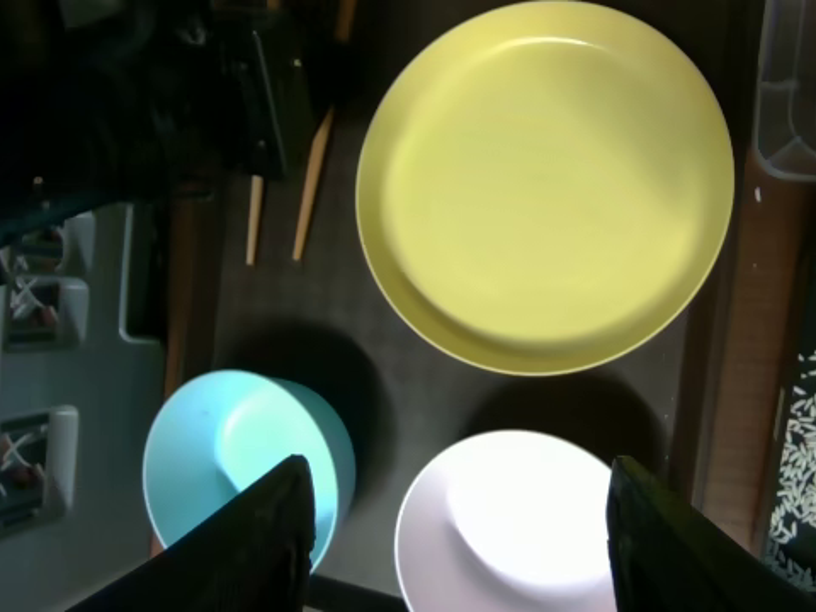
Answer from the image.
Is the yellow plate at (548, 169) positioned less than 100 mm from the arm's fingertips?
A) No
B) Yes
A
